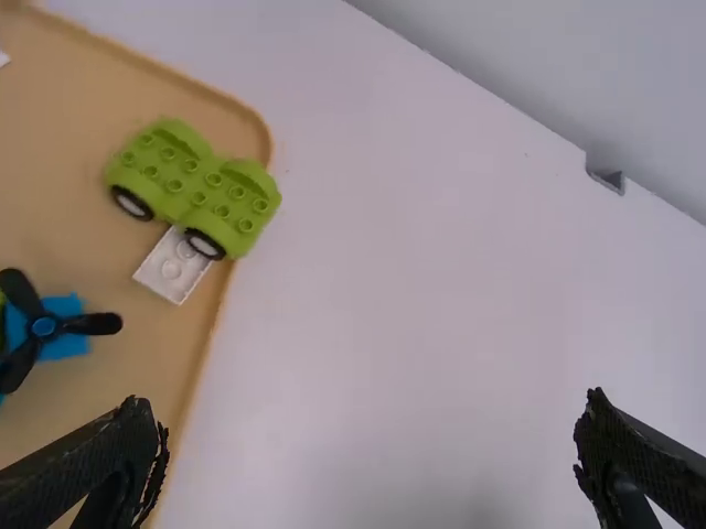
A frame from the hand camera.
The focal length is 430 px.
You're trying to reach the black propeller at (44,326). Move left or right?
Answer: The answer is left.
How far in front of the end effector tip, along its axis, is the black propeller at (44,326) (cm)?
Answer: 10.7 centimetres from the fingertips.
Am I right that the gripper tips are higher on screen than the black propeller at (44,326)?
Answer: No.
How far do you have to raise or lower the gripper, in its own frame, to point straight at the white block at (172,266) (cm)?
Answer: In the gripper's own frame, the vertical correction needed to align with the white block at (172,266) is 4.1 centimetres down.
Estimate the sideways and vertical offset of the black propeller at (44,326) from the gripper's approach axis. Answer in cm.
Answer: Move the gripper 15.8 centimetres left and 4.6 centimetres down.
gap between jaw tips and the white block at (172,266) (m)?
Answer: Something like 0.205 metres.
